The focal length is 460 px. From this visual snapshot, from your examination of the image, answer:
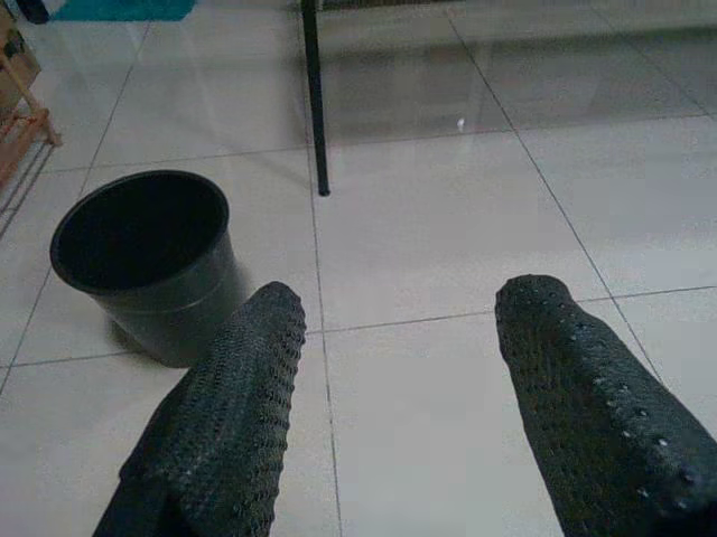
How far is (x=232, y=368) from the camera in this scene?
67 millimetres

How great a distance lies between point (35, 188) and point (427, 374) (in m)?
0.984

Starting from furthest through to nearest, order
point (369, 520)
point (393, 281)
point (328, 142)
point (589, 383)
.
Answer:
1. point (328, 142)
2. point (393, 281)
3. point (369, 520)
4. point (589, 383)

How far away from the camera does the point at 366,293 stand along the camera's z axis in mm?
880

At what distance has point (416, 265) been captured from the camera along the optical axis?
92.1cm

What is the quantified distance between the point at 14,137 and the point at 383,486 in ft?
4.014

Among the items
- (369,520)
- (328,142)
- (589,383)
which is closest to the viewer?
(589,383)

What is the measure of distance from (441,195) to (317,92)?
362mm

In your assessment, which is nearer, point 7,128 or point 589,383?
point 589,383

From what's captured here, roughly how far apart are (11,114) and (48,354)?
31.73 inches

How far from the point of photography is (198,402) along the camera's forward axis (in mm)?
63

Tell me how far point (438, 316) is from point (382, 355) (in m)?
0.132

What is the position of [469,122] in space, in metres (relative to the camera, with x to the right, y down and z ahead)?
(0.280, -0.387, 1.217)

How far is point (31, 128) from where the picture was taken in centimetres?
108.5

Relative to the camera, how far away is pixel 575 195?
1042mm

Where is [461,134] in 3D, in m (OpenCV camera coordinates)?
(0.250, -0.344, 1.186)

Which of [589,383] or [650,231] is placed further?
[650,231]

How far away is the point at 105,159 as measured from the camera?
3.666 feet

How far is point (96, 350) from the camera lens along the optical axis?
807mm

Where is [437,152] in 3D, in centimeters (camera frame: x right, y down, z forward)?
(18.1, -28.6, 113.9)

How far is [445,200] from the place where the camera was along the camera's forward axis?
1.032m

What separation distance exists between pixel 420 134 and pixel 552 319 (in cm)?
116.5

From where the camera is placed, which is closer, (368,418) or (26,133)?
(368,418)
